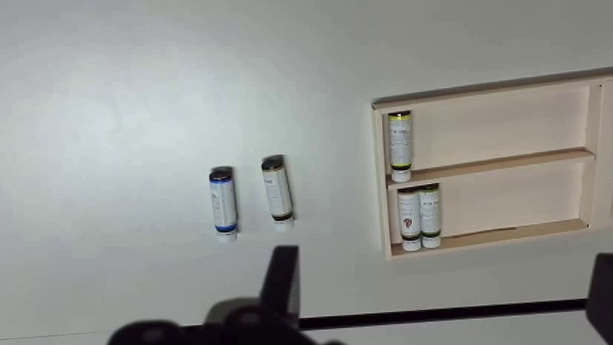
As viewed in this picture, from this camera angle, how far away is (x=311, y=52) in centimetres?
56.3

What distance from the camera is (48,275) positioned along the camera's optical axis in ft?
2.03

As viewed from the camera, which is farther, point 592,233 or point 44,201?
point 592,233

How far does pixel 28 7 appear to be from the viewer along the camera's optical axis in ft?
1.73

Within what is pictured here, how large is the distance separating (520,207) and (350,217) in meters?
0.21

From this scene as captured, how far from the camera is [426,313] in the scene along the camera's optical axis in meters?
0.69

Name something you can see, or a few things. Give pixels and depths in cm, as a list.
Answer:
- single yellow-banded bottle (402,141): 58.3 cm
- dark-banded vial (278,190): 58.7 cm
- blue-banded vial (224,202): 58.6 cm

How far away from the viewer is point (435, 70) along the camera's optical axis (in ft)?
1.90

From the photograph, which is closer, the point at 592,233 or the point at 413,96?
the point at 413,96

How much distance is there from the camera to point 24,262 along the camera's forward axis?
610 mm

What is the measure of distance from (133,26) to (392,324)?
0.46 meters

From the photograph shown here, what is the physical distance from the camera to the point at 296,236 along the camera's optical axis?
0.63m

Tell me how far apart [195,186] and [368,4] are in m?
0.26

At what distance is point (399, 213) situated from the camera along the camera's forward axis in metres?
0.62

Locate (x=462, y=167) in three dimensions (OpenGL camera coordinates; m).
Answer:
(0.179, 0.006, -0.612)

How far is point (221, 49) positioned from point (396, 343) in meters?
0.42

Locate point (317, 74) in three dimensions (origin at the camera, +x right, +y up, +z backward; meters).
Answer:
(0.013, 0.101, -0.572)

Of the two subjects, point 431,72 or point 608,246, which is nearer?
point 431,72
